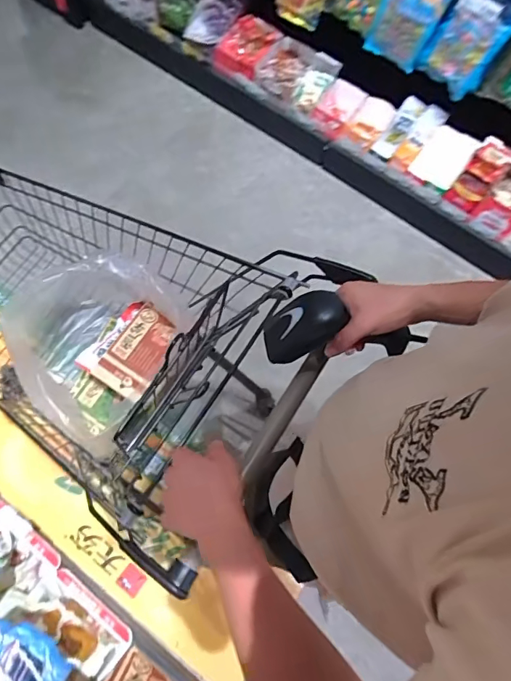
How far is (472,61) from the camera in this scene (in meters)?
1.397

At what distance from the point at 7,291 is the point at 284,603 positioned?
945 mm

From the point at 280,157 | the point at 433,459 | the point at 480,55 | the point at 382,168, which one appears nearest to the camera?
the point at 433,459

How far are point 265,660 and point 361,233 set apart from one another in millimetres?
1647

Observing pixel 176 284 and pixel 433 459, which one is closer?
pixel 433 459

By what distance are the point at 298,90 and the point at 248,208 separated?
44.3 centimetres

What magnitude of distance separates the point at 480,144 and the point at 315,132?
0.533 meters

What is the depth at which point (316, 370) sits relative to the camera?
0.567 meters

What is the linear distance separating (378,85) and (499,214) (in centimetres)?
59.6

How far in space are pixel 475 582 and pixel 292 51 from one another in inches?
77.56

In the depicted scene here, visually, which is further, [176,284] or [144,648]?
[144,648]

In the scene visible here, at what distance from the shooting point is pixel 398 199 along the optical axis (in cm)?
169.2

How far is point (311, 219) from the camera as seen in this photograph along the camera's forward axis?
1776 mm

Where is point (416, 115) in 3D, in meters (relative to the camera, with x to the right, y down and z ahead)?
(0.516, -0.748, 1.624)

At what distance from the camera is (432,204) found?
1.653 metres

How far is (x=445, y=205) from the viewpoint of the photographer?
5.365 feet

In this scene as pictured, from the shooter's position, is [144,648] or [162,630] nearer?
[144,648]

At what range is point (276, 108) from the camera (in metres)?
1.737

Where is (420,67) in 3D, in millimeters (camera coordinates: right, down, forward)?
(493, -848, 1520)

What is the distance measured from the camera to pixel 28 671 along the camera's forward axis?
62.6cm

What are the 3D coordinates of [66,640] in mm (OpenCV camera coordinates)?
(-442, 697, 928)

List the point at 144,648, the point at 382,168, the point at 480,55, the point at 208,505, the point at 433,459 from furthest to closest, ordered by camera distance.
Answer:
the point at 382,168 → the point at 480,55 → the point at 144,648 → the point at 208,505 → the point at 433,459

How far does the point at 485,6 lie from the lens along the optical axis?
4.031ft
